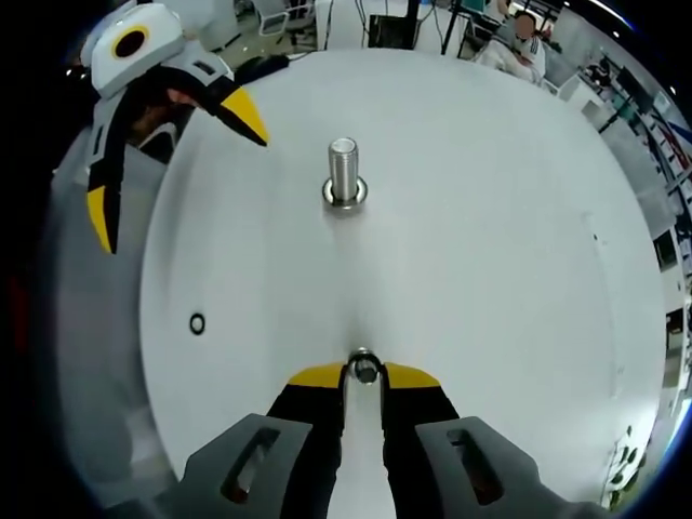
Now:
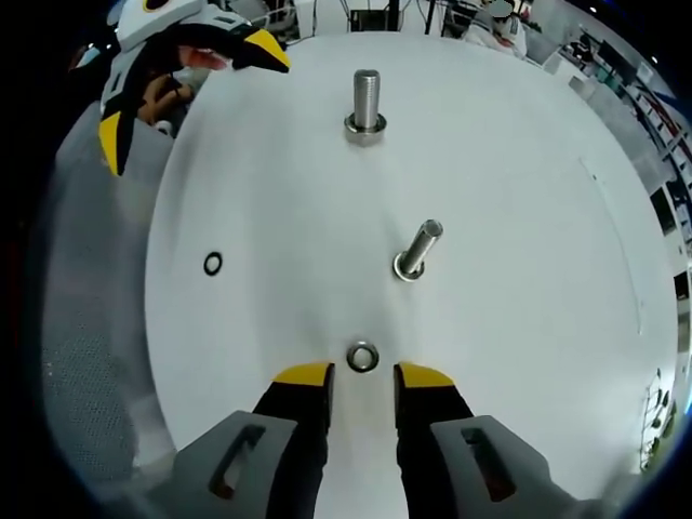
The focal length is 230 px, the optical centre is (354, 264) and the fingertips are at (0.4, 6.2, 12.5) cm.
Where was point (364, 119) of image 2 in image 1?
[342, 192]
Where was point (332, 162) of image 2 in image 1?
[307, 234]
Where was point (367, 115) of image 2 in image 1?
[344, 188]
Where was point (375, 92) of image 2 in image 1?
[353, 164]
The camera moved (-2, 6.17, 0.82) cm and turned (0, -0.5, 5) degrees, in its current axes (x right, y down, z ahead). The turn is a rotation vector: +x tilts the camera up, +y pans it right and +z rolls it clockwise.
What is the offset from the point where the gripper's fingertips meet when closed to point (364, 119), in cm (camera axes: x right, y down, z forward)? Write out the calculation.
In image 1: (342, 192)
Lens distortion: too large to triangulate
Depth: about 15.5 cm
Right of the camera: about 0.8 cm
Down from the camera: about -11.4 cm
From the fingertips = (right, down, depth) - fingertips = (0.8, -11.4, 15.5) - (0.4, 6.2, 12.5) = (0.4, -17.6, 3.0) cm
Between the fingers? no
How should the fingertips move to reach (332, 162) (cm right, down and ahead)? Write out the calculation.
In image 1: (307, 234)
Lens distortion: too large to triangulate
Depth: about 17.3 cm
Right of the camera: about -1.8 cm
Down from the camera: about -8.2 cm
From the fingertips = (right, down, depth) - fingertips = (-1.8, -8.2, 17.3) - (0.4, 6.2, 12.5) = (-2.2, -14.4, 4.8) cm
Between the fingers? no
